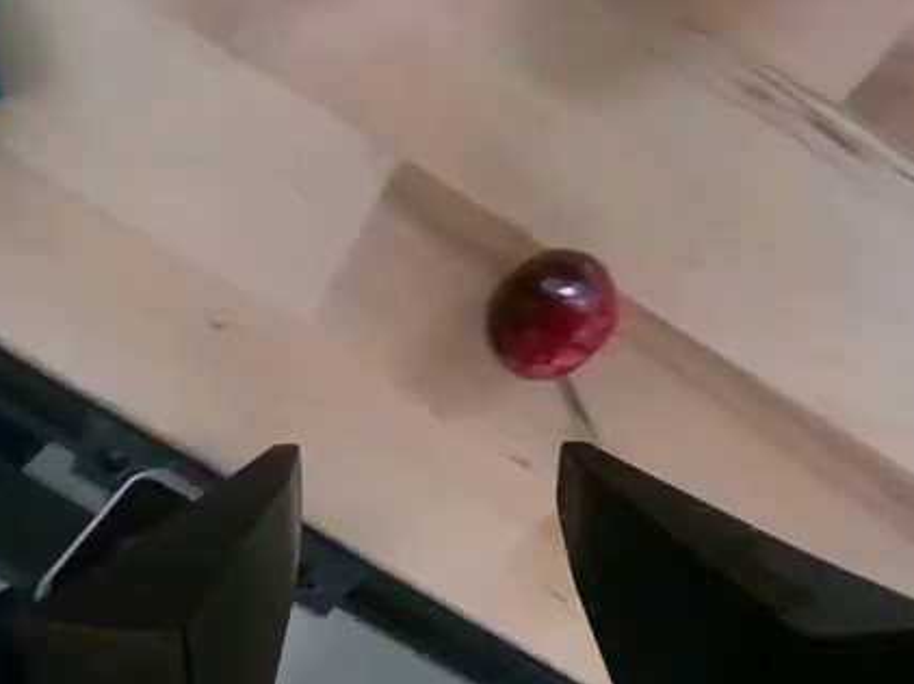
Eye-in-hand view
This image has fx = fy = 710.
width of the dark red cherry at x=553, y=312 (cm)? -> 2.4
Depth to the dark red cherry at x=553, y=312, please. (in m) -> 0.118
